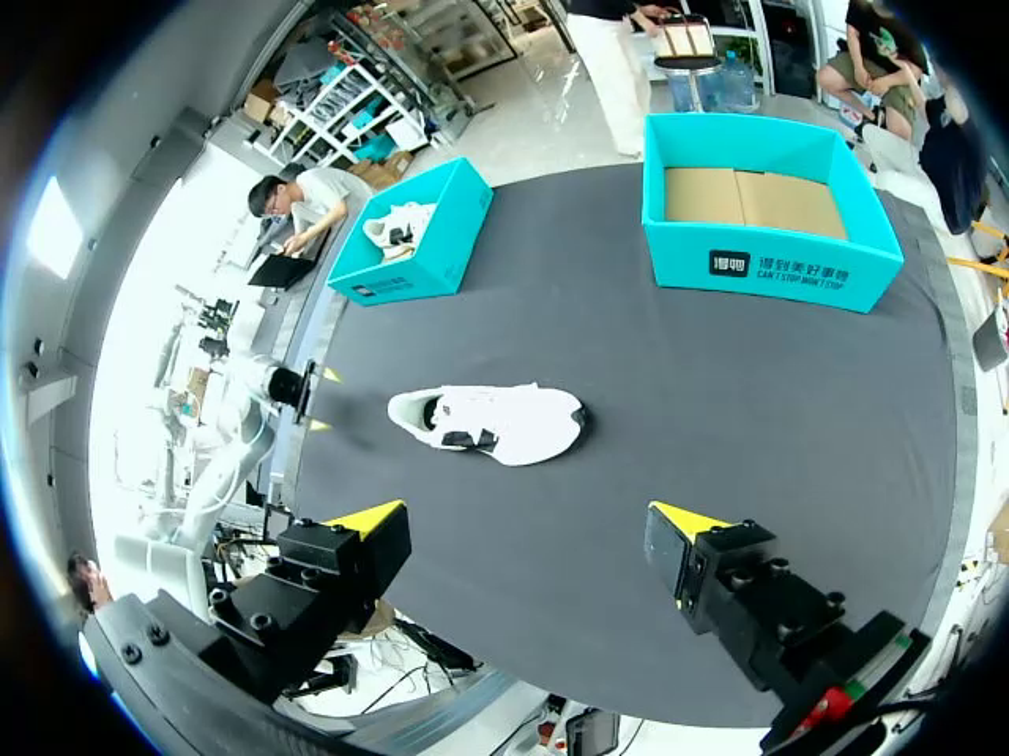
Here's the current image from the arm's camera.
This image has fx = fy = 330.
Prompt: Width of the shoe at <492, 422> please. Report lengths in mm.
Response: 105 mm

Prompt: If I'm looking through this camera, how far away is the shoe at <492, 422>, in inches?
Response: 19.0 in

